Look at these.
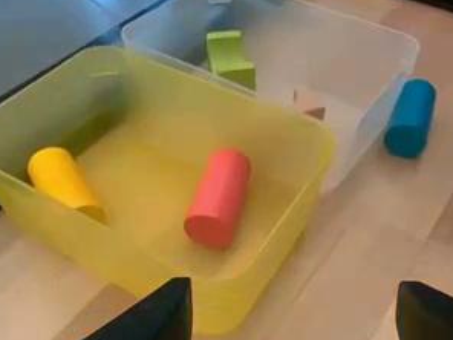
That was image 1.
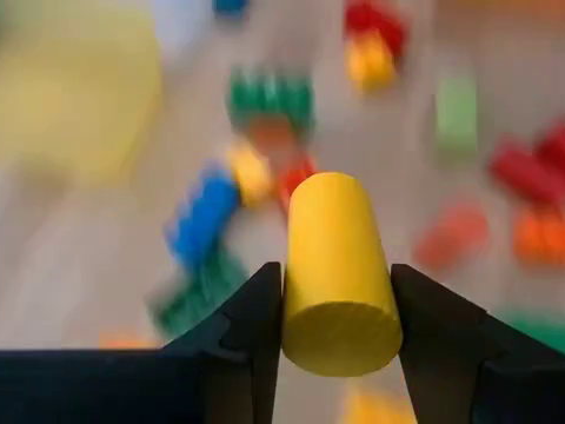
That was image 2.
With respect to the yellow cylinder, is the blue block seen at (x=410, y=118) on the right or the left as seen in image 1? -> Right
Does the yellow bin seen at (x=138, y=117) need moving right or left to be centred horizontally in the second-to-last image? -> Right
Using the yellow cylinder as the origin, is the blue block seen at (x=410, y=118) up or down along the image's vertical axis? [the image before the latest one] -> Up
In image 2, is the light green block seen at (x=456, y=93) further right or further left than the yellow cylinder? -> Right
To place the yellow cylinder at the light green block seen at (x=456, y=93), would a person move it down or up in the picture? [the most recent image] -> Up
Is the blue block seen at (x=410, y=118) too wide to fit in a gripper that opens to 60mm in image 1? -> No
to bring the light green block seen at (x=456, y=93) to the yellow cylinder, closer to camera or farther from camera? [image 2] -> Closer
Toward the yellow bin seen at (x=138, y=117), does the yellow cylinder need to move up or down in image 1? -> Up
